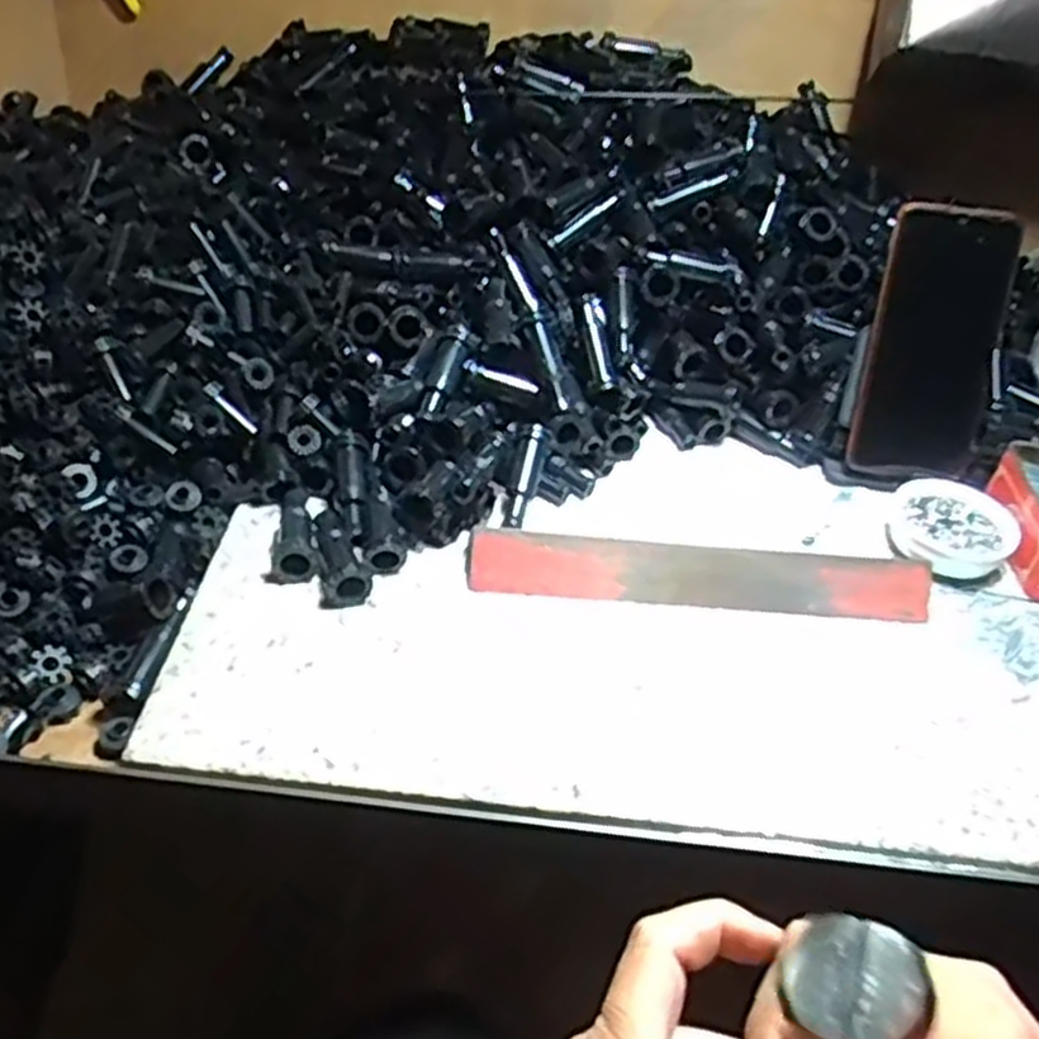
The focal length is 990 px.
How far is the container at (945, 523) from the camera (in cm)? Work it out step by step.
Edges: (885, 531), (1021, 531)
True size ~ 8.2 cm
Size in the image = 1021 - 885 = 136 px
Distance from the camera = focal length * true size / size in the image = 990 * 8.2 / 136 = 59.7 cm
